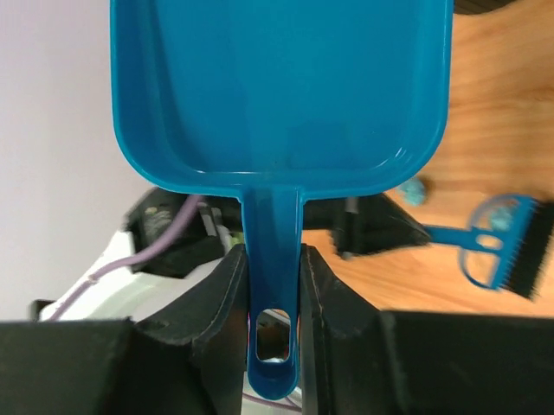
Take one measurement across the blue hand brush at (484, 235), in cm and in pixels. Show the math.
Actual size ≈ 10.4 cm
Opposite edges: (442, 226), (546, 250)
Size in the image = √((546 − 442)² + (250 − 226)²) = 107 px
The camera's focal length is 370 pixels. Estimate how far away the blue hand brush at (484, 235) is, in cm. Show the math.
Distance from the camera = focal length × actual size / size in the image = 370 × 10.4 / 107 = 36.0 cm
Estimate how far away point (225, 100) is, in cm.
14.0
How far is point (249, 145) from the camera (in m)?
0.141
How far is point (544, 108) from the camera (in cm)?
37.5
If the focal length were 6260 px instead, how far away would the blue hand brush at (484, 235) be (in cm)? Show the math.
Distance from the camera = focal length × actual size / size in the image = 6260 × 10.4 / 107 = 608.4 cm
